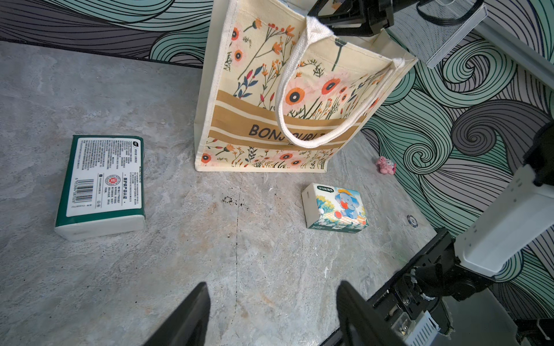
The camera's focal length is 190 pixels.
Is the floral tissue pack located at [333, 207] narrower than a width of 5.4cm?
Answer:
No
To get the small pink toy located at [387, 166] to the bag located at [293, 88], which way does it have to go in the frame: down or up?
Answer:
Up
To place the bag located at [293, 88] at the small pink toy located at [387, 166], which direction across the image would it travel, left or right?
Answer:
Right
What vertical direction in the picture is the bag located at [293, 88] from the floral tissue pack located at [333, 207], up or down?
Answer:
Up
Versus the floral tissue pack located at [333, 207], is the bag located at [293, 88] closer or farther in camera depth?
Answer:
Closer
